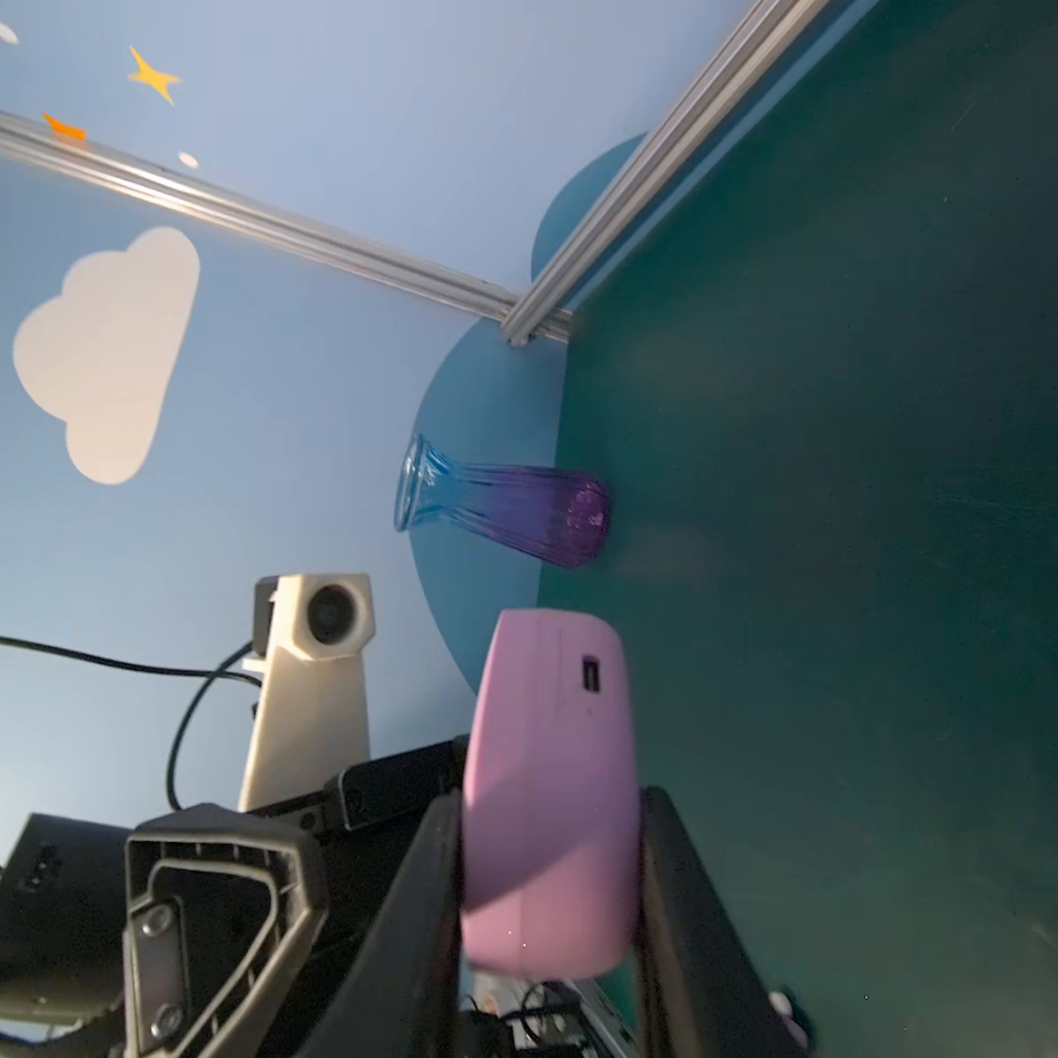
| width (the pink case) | 2.6 centimeters |
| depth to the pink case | 8.7 centimeters |
